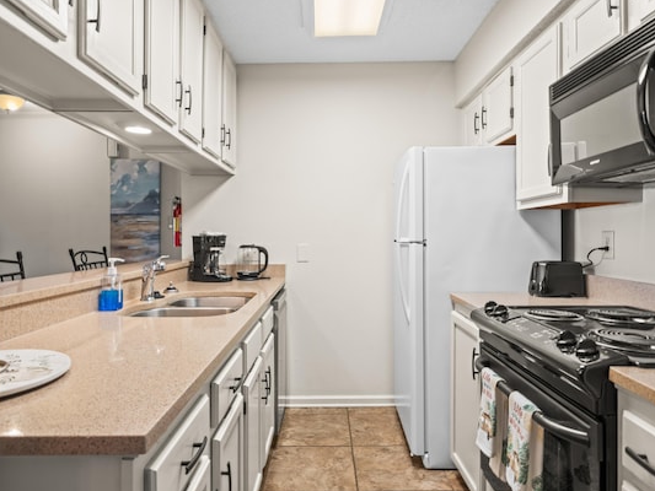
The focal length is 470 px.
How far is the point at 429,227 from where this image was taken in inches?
92.5

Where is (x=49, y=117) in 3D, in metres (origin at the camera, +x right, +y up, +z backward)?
(-2.57, 1.19, -4.32)

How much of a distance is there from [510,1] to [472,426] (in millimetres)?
2024

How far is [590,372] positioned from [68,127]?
174 inches

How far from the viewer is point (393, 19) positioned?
8.55ft

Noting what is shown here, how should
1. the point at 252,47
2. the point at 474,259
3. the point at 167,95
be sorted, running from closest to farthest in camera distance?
the point at 167,95 < the point at 474,259 < the point at 252,47

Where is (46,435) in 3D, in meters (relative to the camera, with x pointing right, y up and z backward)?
(-0.43, -0.29, -0.72)

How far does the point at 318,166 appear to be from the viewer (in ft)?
10.8

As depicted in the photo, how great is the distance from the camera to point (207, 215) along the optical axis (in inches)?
129

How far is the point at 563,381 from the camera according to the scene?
1.24m

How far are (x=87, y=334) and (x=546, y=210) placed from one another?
208 cm

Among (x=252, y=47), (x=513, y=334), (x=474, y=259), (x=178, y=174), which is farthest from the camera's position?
(x=178, y=174)

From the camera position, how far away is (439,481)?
230cm

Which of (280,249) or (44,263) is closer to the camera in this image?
(280,249)

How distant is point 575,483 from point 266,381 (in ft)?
4.45

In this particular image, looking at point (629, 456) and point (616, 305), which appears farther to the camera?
point (616, 305)

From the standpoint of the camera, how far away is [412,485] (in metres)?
2.27

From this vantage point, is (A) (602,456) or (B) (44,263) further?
(B) (44,263)

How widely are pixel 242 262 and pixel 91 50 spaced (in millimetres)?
2174

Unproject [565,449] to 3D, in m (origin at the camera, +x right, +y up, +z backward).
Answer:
(0.60, -0.51, -1.19)

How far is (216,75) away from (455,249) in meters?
1.64

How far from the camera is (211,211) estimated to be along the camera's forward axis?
3.28 m

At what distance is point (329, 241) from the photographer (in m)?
3.30
